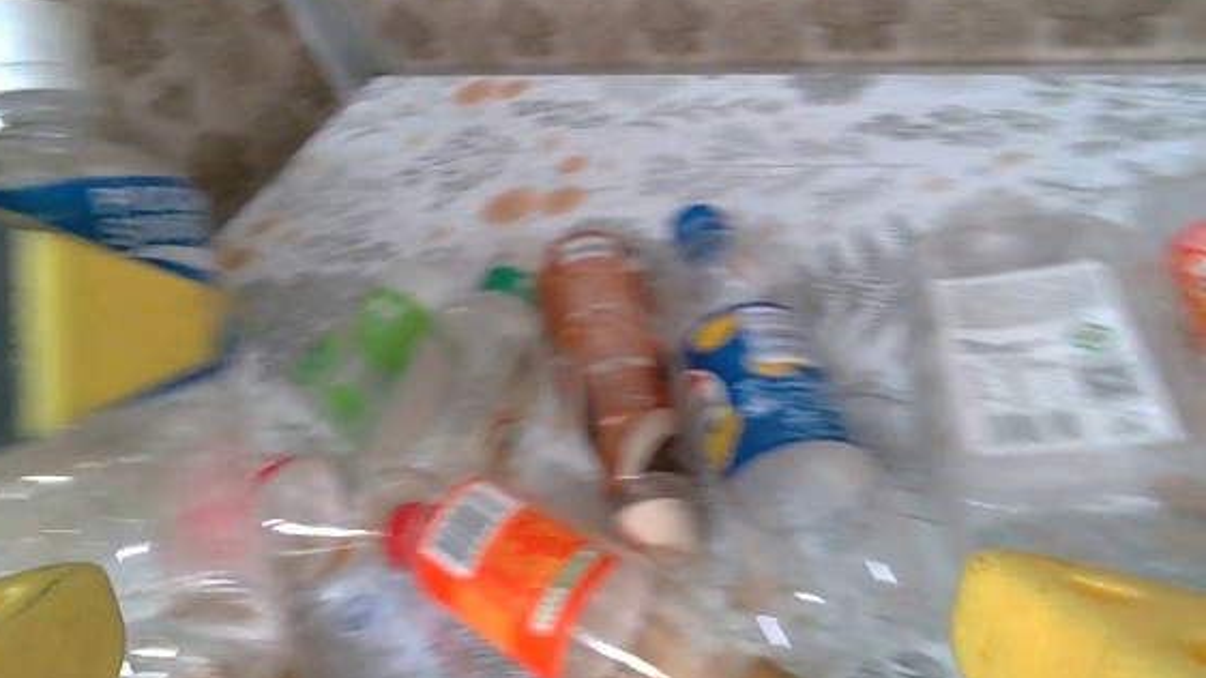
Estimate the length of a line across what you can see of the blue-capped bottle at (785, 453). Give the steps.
Actual span ≈ 20.8 cm
Edge pixels: (678, 215), (862, 622)
Apparent span = √((862 - 678)² + (622 - 215)²) = 447 px
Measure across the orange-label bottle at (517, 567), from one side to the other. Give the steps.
Actual span ≈ 5.2 cm
Edge pixels: (474, 632), (551, 518)
Apparent span = √((551 - 474)² + (632 - 518)²) = 138 px
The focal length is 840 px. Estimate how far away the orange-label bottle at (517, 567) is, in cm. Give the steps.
Distance = focal length · actual span / apparent span = 840 · 5.2 / 138 = 31.7 cm
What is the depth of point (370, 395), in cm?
43.6
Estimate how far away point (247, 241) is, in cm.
69.0
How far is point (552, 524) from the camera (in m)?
0.322
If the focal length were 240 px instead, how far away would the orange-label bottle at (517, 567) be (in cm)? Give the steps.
Distance = focal length · actual span / apparent span = 240 · 5.2 / 138 = 9.0 cm
